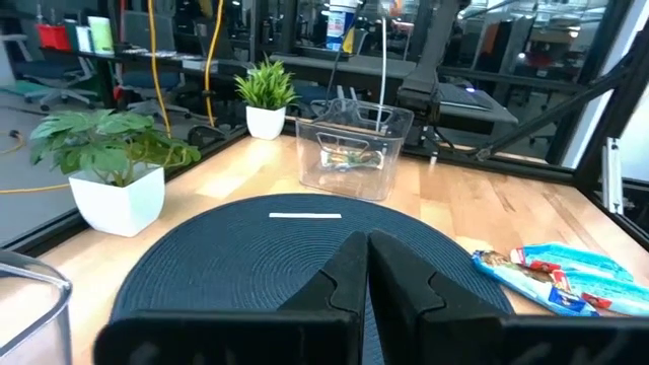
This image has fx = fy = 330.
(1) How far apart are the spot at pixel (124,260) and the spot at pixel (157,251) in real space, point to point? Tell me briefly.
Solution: 3.1 cm or so.
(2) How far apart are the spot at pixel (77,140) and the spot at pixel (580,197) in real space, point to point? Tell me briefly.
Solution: 82.0 cm or so.
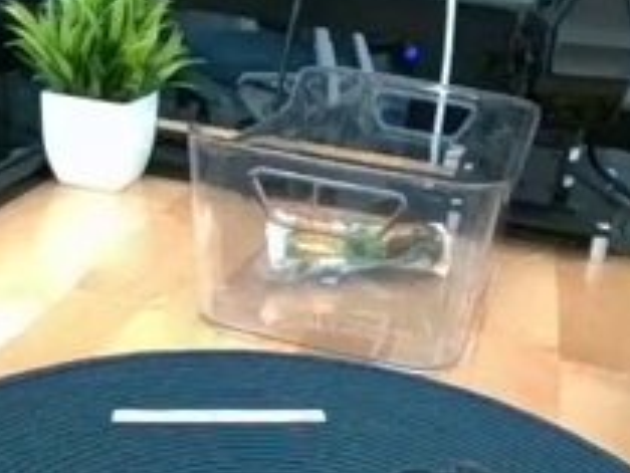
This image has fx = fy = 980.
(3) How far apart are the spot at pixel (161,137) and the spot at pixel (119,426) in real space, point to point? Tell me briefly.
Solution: 42.4 cm or so.
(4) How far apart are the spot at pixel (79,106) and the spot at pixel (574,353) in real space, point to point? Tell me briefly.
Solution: 39.0 cm or so.
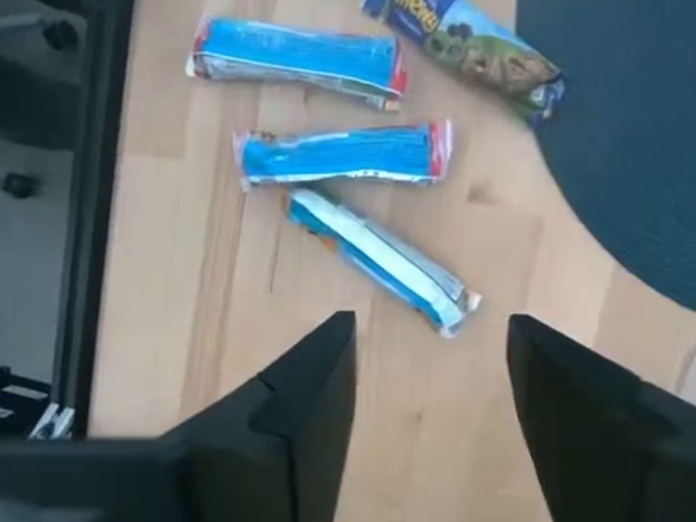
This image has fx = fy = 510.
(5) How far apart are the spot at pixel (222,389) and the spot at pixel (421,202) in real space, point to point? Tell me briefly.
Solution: 18.7 cm or so.
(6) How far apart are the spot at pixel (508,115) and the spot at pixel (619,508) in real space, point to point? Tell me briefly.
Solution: 27.0 cm or so.
